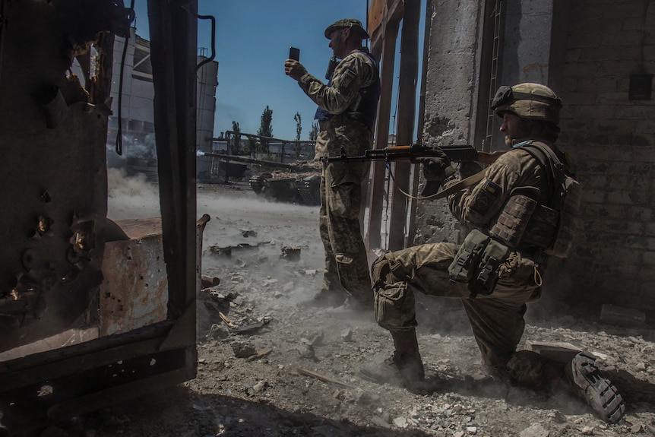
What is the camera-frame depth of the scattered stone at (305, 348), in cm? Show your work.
Opposite edges: (306, 338), (306, 358)
True span parallel to the image plane: about 12.9 cm
Span in the image = 358 - 338 = 20 px
Focal length: about 470 px
Depth = focal length * true span / span in the image = 470 * 12.9 / 20 = 303.1 cm
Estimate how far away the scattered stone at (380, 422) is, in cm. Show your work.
Opposite edges: (371, 417), (390, 428)
True span parallel to the image plane: about 10.4 cm
Span in the image = sqrt((390 - 371)^2 + (428 - 417)^2) = 22 px
Depth = focal length * true span / span in the image = 470 * 10.4 / 22 = 222.2 cm
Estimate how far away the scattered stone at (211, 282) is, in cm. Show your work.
Opposite edges: (200, 282), (220, 282)
True span parallel to the image plane: about 16.1 cm
Span in the image = 220 - 200 = 20 px
Depth = focal length * true span / span in the image = 470 * 16.1 / 20 = 378.4 cm
